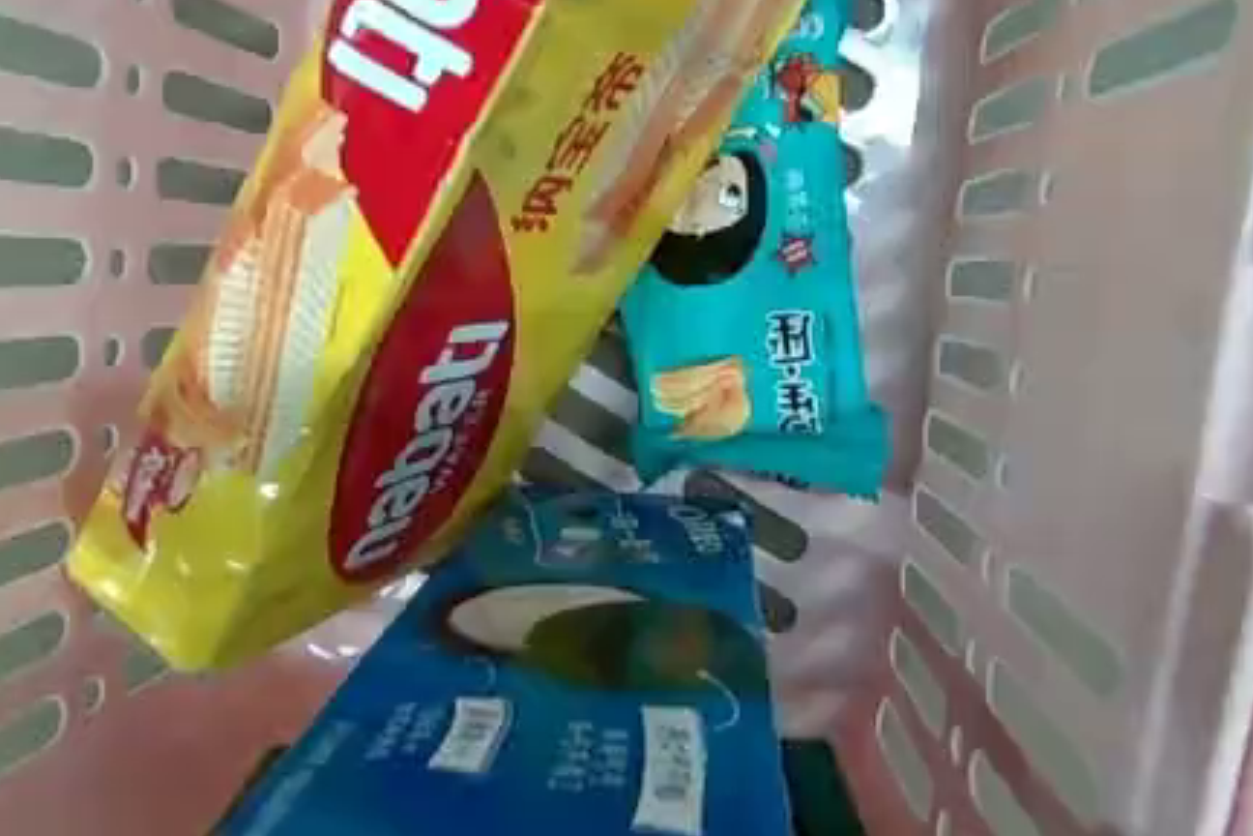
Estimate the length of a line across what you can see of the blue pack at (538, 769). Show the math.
Actual span ≈ 5.7 cm
Endpoints: (260, 782), (779, 759)
Span in pixels = √((779 - 260)² + (782 - 759)²) = 520 px
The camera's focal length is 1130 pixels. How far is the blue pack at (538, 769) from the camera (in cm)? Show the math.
Distance from the camera = focal length · actual span / span in pixels = 1130 · 5.7 / 520 = 12.4 cm
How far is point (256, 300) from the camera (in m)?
0.170
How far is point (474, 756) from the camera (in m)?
0.125
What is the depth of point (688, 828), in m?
0.112
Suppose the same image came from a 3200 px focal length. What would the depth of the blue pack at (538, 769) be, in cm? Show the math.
Distance from the camera = focal length · actual span / span in pixels = 3200 · 5.7 / 520 = 35.1 cm
